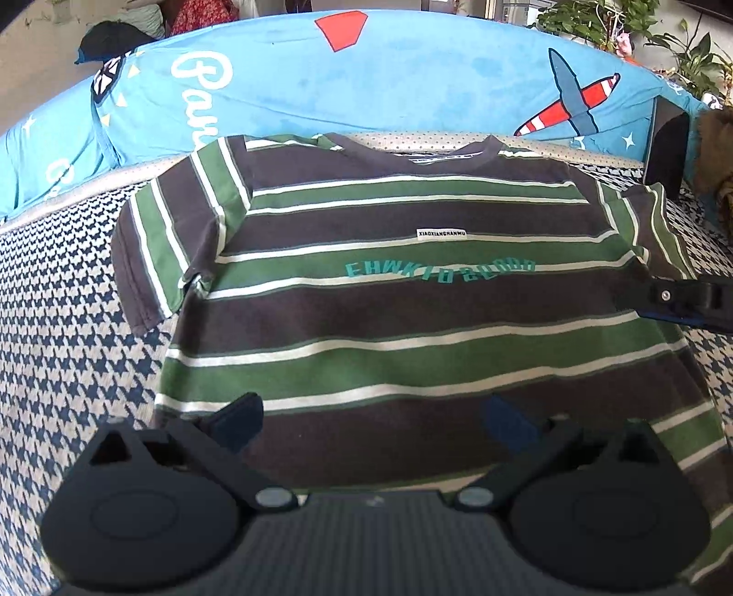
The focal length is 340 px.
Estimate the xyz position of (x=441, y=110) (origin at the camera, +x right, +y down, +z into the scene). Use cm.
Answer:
(7.9, -24.1, 34.2)

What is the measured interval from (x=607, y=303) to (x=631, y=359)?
4.7 centimetres

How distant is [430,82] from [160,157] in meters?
0.345

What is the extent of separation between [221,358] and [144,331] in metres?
0.075

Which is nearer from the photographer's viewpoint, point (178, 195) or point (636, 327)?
point (636, 327)

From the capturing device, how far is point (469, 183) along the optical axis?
286 mm

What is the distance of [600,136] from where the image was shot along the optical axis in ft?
1.147

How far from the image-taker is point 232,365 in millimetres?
190

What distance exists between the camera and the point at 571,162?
0.351m

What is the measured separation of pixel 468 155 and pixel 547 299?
0.640 feet

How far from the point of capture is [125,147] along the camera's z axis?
0.322 metres

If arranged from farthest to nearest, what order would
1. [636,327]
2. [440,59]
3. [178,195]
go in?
[440,59] > [178,195] > [636,327]

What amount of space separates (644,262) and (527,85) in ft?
0.867

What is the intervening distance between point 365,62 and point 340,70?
0.097 ft

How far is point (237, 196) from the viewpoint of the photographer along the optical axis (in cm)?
27.8

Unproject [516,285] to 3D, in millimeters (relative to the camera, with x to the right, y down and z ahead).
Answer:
(96, -21, 217)

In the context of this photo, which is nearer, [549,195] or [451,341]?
[451,341]

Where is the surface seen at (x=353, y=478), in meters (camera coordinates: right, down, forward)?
(-0.010, 0.077, 0.150)

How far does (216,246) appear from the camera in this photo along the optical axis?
0.776ft

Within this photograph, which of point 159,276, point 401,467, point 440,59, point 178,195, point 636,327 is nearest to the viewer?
point 401,467

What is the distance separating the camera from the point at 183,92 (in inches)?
11.73

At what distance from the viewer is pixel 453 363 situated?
0.612 feet

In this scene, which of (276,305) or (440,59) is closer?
(276,305)
